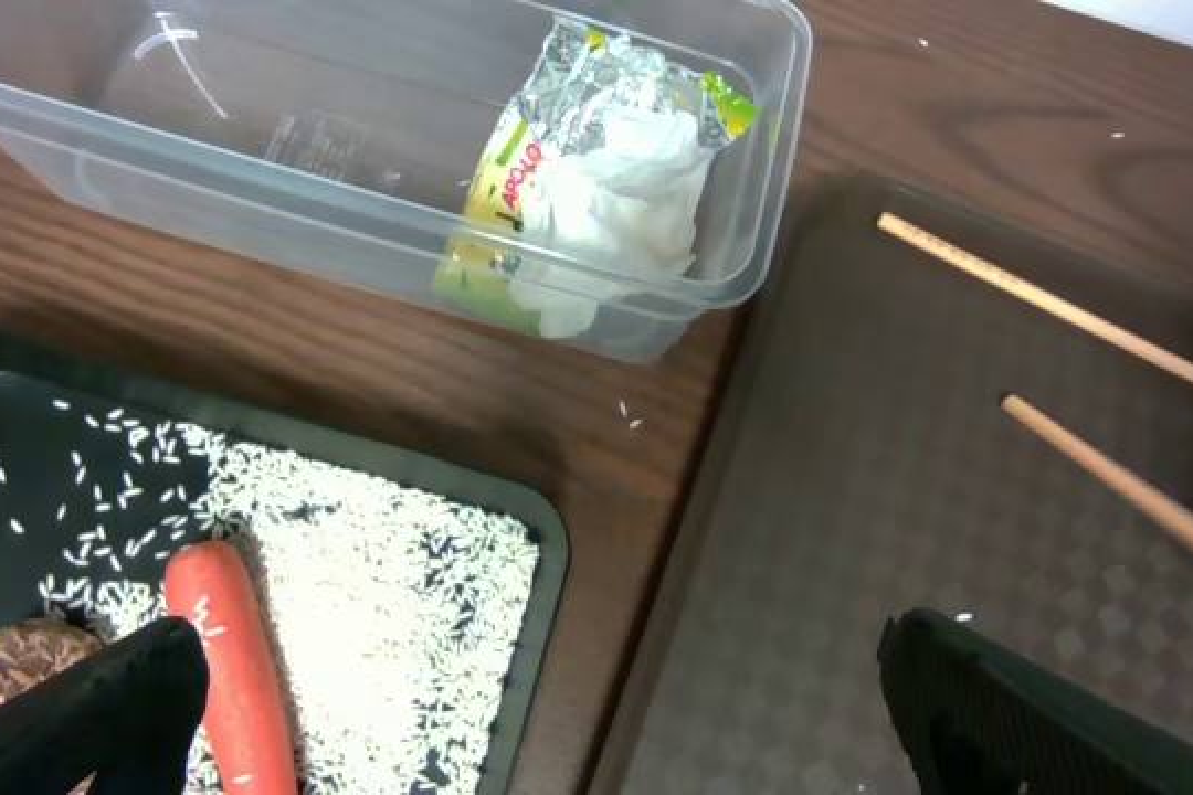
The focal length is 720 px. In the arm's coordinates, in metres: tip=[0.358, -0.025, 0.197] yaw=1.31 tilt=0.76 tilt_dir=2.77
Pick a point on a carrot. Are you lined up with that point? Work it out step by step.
Carrot: at (210, 586)
Spot straight below the gripper: (488, 631)
Error right in the picture ≈ -0.101 m
Error up in the picture ≈ 0.014 m
Picture right, in the arm's axes = (cos(yaw), sin(yaw)) = (cos(1.31), sin(1.31)) = (0.258, 0.966)
Picture up, in the arm's axes = (-sin(yaw), cos(yaw)) = (-0.966, 0.258)
Move = error right × picture right + error up × picture up = -0.101 × (0.258, 0.966) + 0.014 × (-0.966, 0.258) = (-0.040, -0.094) m
Target = tip + move = (0.358, -0.025) + (-0.040, -0.094) = (0.318, -0.119) m
Distance to move = √((-0.040)² + (-0.094)²) = 0.102 m
Lined up (within 0.02 m)? 0.102 ≥ 0.02, so no
